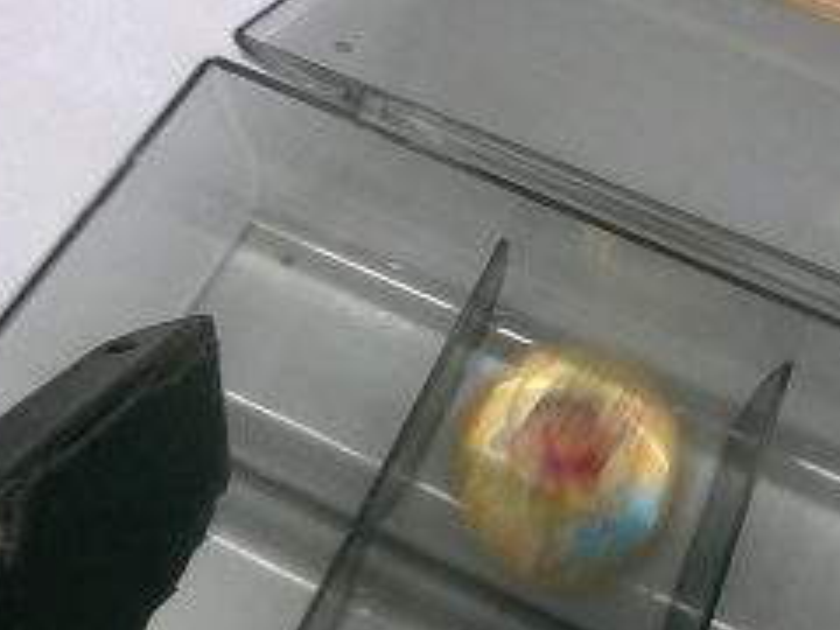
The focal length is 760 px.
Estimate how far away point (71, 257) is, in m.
0.12
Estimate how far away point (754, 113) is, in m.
0.20
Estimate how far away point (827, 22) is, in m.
0.21
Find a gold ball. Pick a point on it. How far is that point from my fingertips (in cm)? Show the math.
Where the fingertips would meet: pixel (577, 348), depth ≈ 11.2 cm
Gold ball: pixel (565, 456), depth ≈ 15.1 cm
Forward = object depth - fingertip depth = 15.1 - 11.2 = 3.9 cm
Right of the fingertips ≈ 0.1 cm
Down from the fingertips ≈ 2.4 cm
Distance = sqrt(forward^2 + right^2 + down^2) = sqrt(3.9^2 + 0.1^2 + 2.4^2) = 4.6 cm
